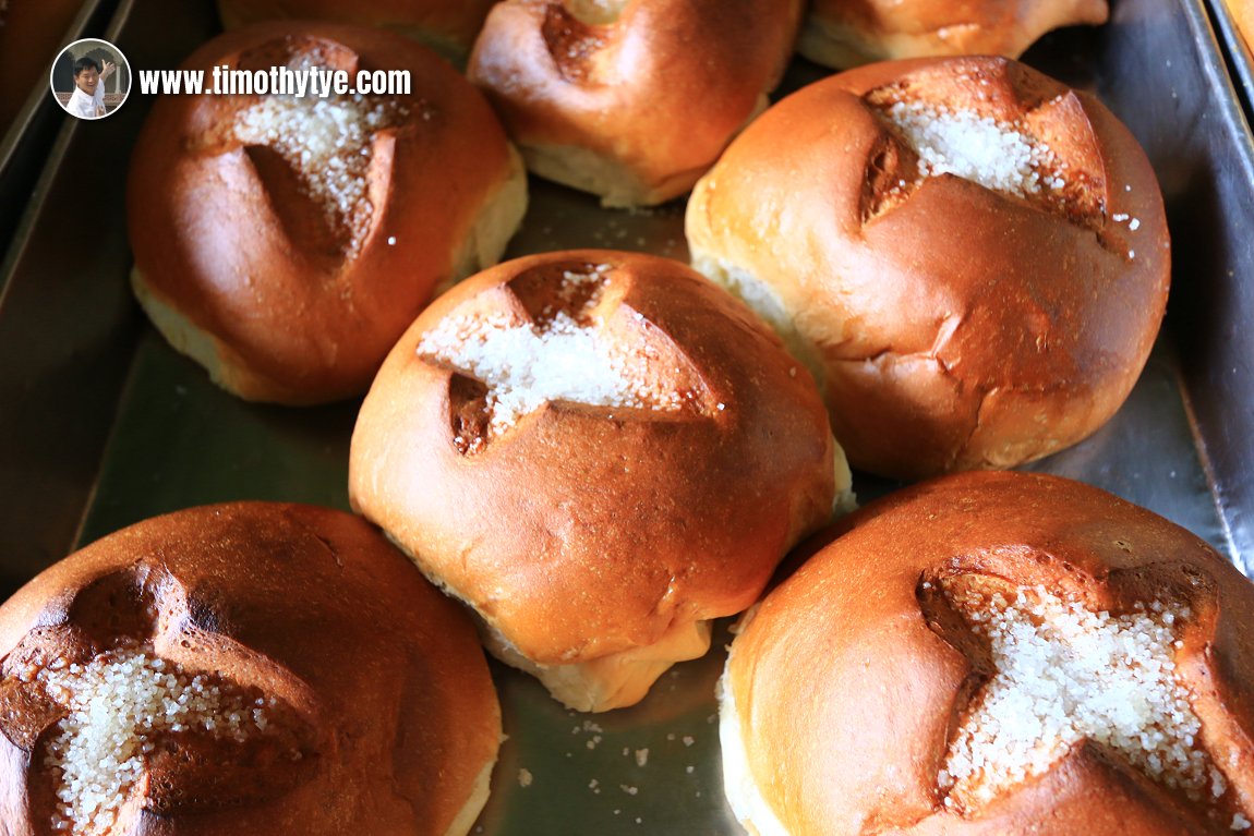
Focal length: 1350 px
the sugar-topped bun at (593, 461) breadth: 9.5 cm
